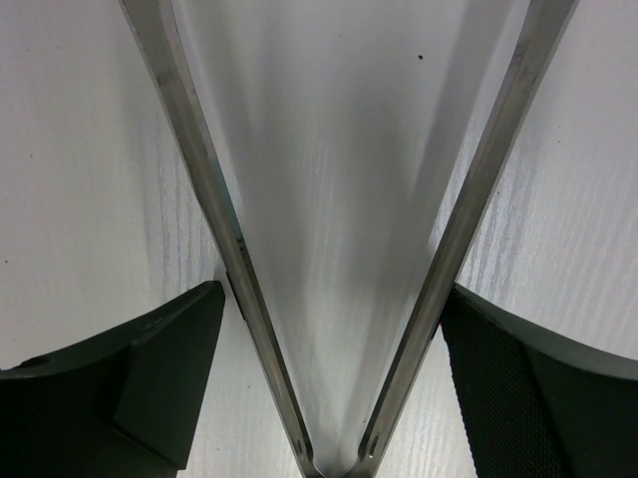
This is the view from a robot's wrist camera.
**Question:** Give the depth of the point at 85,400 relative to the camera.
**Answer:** Around 6.8 centimeters

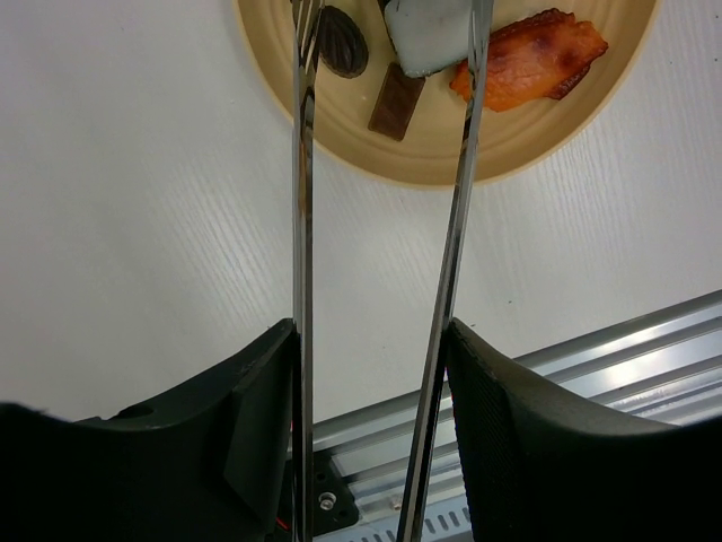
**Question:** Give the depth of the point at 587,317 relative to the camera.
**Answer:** Around 29.1 centimeters

